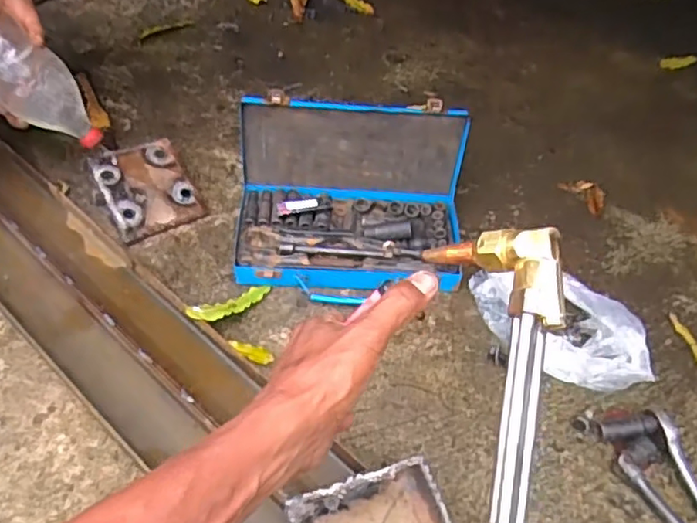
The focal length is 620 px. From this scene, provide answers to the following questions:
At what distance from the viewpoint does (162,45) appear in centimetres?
113.0

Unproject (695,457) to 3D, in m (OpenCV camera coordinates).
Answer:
(0.388, 0.219, 0.688)

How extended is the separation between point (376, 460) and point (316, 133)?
0.417 meters

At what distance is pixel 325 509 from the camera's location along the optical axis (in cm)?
57.2

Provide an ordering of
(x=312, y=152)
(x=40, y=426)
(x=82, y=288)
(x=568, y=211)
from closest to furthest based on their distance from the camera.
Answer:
(x=40, y=426) → (x=82, y=288) → (x=312, y=152) → (x=568, y=211)

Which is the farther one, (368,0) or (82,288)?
(368,0)

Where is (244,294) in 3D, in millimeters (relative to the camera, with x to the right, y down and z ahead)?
(-133, 42, 790)

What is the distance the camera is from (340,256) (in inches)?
32.24

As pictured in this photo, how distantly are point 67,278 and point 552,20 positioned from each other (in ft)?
3.628

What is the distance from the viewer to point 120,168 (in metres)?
0.871

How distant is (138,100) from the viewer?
40.44 inches

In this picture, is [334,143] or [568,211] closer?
[334,143]

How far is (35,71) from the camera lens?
75.5cm

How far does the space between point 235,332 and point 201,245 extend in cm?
15.1

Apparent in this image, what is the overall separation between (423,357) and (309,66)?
2.050 feet

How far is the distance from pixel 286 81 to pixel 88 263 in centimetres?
49.2

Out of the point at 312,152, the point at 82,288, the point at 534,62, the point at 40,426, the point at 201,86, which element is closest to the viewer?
the point at 40,426

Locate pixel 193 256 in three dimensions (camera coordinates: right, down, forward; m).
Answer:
(-0.208, -0.007, 0.831)

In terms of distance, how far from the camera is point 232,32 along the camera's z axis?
118.0 centimetres

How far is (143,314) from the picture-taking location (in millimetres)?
755

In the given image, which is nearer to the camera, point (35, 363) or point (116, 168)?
point (35, 363)

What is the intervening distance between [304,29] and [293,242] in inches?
22.45

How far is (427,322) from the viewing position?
78.2cm
